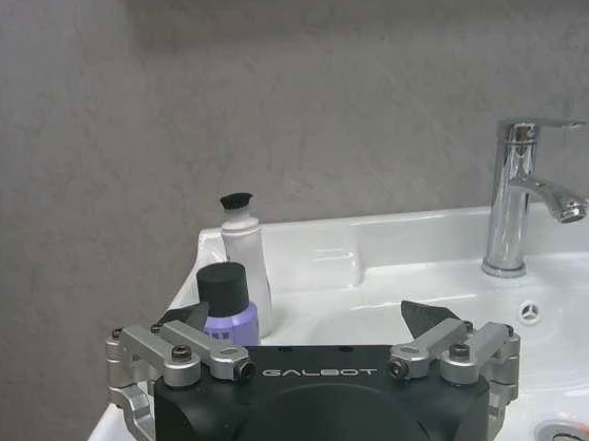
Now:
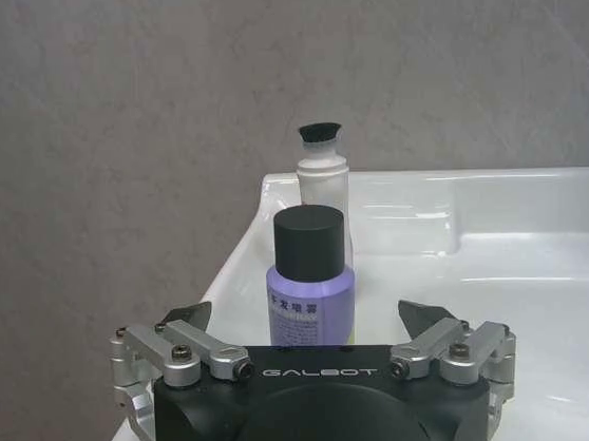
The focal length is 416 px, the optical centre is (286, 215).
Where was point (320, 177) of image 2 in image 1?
[238, 236]
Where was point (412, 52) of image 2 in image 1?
[313, 126]
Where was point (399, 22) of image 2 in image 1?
[301, 104]
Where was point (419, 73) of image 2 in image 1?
[321, 142]
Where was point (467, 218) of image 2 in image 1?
[369, 255]
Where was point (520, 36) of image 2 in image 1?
[393, 112]
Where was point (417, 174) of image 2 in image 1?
[326, 222]
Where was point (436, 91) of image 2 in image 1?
[335, 155]
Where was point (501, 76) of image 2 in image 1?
[383, 142]
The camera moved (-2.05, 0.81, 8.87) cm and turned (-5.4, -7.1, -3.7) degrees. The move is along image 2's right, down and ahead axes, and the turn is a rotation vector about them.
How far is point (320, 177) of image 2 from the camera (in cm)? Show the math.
In image 1: (238, 236)
Lens distortion: small
Without the rotation = (238, 236) rotated by (5.4, 7.1, 3.7) degrees = (290, 195)
Disparity in x = 290 - 320 = -30 px
Pixels from centre = 290 - 286 = 4 px
Depth = (focal length × move right - pixels from centre × move ahead) / disparity = (416 × (-2.05) - 4 × 8.87) / (-30) = (-852.8 - 35.48) / (-30) = -888.28 / (-30) = 29.6 cm
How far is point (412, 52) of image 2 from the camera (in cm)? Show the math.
In image 1: (313, 126)
Lens distortion: small
Without the rotation = (313, 126) rotated by (5.4, 7.1, 3.7) degrees = (374, 86)
Disparity in x = 374 - 412 = -38 px
Pixels from centre = 374 - 286 = 88 px
Depth = (focal length × move right - pixels from centre × move ahead) / disparity = (416 × (-2.05) - 88 × 8.87) / (-38) = (-852.8 - 780.56) / (-38) = -1633.36 / (-38) = 43.0 cm
